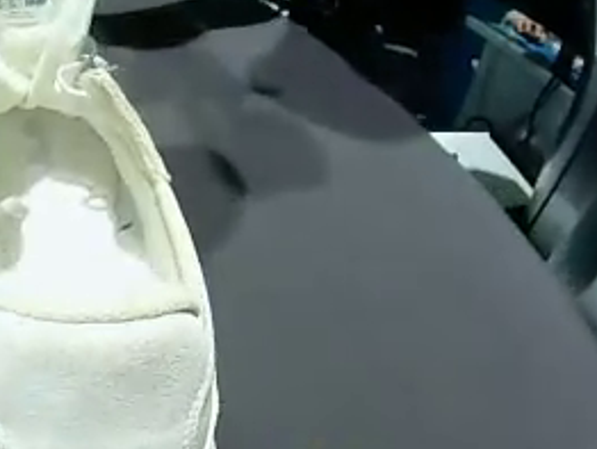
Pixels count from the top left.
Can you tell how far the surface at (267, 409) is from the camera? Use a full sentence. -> The surface at (267, 409) appears at a camera distance of 7.6 in.
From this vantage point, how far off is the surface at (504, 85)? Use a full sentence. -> Judging by eye, the surface at (504, 85) is 42.3 in from the camera.
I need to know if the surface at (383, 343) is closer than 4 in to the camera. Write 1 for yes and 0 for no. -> 0
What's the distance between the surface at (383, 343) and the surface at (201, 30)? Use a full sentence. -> Going straight from the surface at (383, 343) to the surface at (201, 30) covers 15.1 in.
